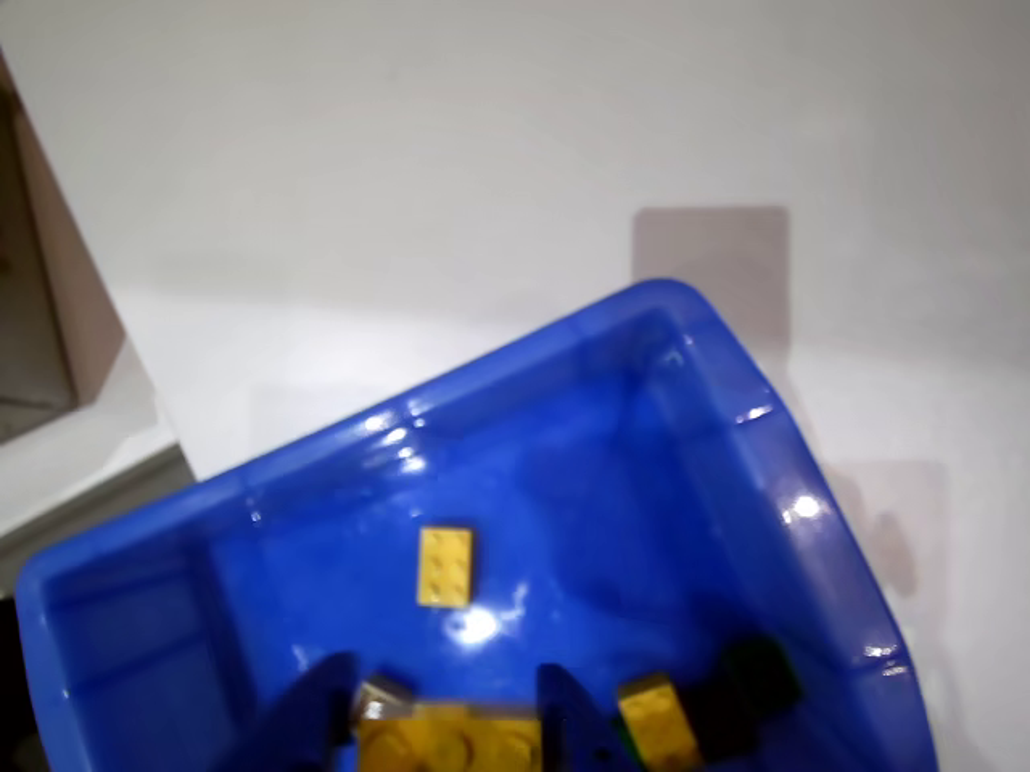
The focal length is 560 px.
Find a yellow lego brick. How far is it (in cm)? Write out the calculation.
Location: (444, 555)
Edge pixels: (444, 607), (446, 528)
Span in pixels = √((446 − 444)² + (607 − 528)²) = 79 px
Real span ≈ 2.7 cm
Distance = focal length × real span / span in pixels = 560 × 2.7 / 79 = 19.1 cm
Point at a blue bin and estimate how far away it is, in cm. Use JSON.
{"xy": [638, 486], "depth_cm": 18.9}
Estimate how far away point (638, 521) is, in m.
0.188
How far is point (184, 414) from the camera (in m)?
0.224
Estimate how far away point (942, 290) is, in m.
0.180
